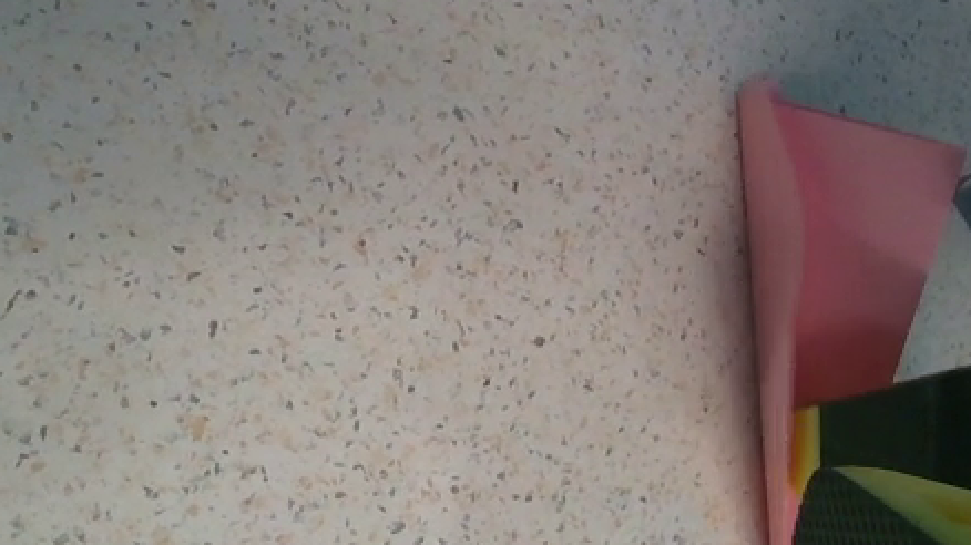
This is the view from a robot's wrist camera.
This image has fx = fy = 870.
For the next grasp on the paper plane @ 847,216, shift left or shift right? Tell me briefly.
In this image, the paper plane @ 847,216 sits on the gripper's right.

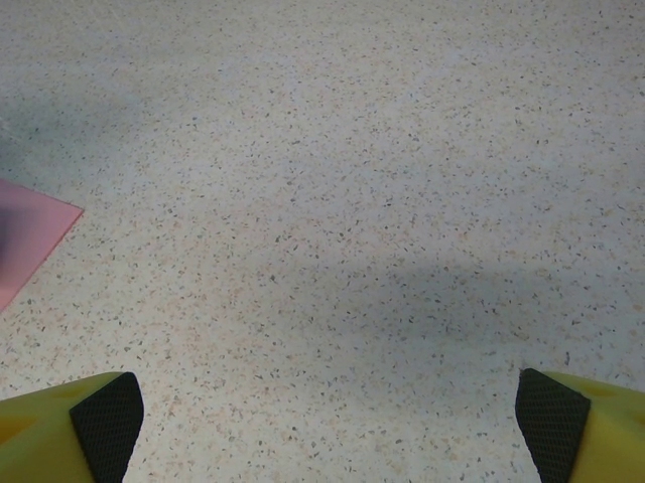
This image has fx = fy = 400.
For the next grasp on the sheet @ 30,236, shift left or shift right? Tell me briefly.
In this image, the sheet @ 30,236 sits on the gripper's left.

